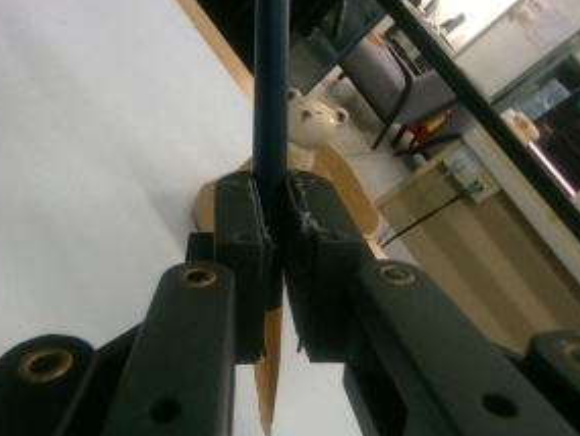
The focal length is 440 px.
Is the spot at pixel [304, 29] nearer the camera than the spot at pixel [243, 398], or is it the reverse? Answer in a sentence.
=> Looking at the spot at pixel [304, 29] and the spot at pixel [243, 398], what sits nearer the lens is the spot at pixel [243, 398].
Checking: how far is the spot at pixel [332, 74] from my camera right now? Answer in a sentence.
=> The spot at pixel [332, 74] sits 150.9 inches from the camera.
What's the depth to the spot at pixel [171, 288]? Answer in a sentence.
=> From the viewpoint of this photo, the spot at pixel [171, 288] is 2.7 inches away.
